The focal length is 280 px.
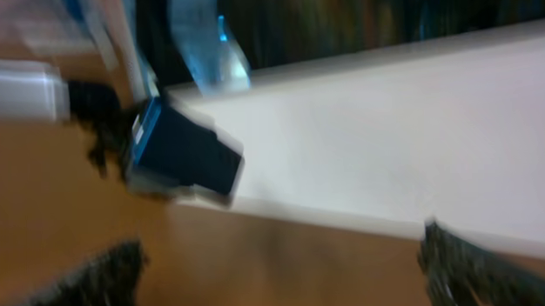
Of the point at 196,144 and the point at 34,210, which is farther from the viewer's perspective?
the point at 34,210

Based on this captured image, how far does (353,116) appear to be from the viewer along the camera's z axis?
0.617 meters

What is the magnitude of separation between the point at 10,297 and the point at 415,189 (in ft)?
3.018

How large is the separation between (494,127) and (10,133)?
1.159 m

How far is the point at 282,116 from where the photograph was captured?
2.360ft

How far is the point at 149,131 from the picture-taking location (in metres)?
0.291

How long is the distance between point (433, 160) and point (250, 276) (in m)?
0.428

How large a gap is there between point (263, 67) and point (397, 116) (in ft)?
1.168

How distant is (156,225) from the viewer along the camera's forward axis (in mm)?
863

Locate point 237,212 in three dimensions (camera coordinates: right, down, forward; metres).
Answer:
(-0.107, 0.181, 0.858)

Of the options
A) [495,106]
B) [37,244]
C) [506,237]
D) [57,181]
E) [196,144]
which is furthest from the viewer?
[57,181]

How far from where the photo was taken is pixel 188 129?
1.049ft

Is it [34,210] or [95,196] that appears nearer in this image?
[34,210]

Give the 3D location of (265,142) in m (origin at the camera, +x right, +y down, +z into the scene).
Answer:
(-0.020, -0.030, 0.772)

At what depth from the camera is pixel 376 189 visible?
0.633 metres

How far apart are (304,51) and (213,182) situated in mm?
448

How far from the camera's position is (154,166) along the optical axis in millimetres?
293

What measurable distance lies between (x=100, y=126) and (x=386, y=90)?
505 mm

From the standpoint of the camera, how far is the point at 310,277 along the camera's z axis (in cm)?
53.3

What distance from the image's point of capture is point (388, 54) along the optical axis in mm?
552

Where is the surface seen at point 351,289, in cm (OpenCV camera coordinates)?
(13.6, 23.7, 48.8)

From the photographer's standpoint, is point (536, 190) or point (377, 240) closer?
point (536, 190)

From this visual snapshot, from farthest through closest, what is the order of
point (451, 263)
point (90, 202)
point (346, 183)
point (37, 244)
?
point (90, 202)
point (37, 244)
point (346, 183)
point (451, 263)
